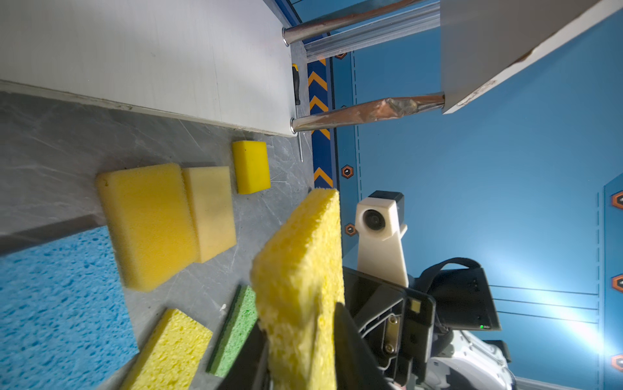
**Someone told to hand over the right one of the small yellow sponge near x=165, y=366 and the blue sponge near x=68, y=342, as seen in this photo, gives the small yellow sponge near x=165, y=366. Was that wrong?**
no

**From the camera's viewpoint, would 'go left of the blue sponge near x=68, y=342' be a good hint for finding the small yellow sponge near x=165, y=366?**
no

